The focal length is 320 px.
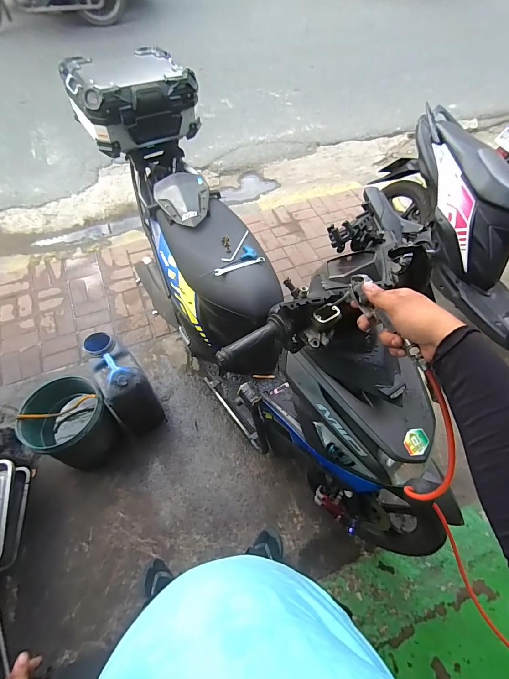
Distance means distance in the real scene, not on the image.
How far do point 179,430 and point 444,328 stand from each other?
4.496 feet

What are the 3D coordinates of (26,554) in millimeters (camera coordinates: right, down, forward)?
(-886, 837, 1242)

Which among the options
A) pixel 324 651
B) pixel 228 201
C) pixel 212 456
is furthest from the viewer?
pixel 228 201

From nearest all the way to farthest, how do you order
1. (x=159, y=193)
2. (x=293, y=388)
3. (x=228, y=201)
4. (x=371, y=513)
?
(x=293, y=388) < (x=371, y=513) < (x=159, y=193) < (x=228, y=201)

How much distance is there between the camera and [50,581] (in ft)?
3.888

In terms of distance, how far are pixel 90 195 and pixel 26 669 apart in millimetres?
2669

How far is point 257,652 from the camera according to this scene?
0.765 feet

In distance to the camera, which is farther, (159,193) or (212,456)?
(212,456)

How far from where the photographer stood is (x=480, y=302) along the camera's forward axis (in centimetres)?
160.3

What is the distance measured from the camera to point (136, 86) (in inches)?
43.48

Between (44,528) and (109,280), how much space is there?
4.545ft

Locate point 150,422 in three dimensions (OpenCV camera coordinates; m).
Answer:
(-0.473, 0.380, 1.456)

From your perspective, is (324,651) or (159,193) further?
(159,193)

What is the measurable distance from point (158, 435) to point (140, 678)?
51.55 inches

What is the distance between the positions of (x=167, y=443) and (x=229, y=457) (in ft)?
0.974

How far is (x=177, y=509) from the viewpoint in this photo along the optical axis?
4.330 feet

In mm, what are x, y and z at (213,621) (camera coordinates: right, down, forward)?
(-36, 243, 275)

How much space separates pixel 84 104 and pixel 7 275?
4.854 ft

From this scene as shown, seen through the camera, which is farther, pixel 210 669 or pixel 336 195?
pixel 336 195

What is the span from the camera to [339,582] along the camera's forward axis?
1.160 meters

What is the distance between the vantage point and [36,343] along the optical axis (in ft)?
5.993

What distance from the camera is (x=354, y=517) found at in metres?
1.050

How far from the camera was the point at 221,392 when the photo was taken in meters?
1.322
